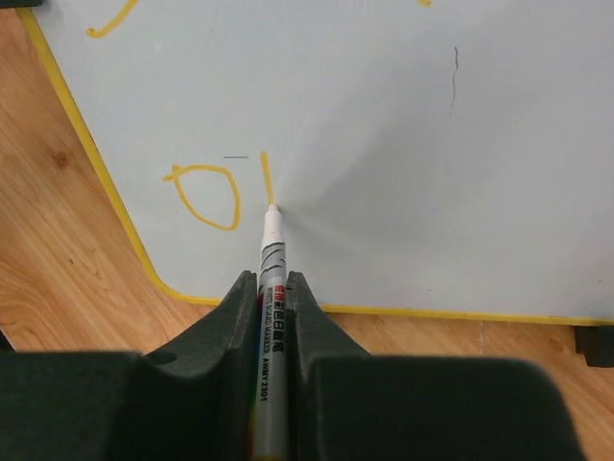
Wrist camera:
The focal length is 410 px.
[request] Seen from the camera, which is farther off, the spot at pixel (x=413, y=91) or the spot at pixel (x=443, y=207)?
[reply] the spot at pixel (x=443, y=207)
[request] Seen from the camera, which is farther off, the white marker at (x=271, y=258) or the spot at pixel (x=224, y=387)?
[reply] the white marker at (x=271, y=258)
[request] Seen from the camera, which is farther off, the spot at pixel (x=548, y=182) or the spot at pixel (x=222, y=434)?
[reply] the spot at pixel (x=548, y=182)
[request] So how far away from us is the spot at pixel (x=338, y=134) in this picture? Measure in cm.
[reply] 16.7 cm
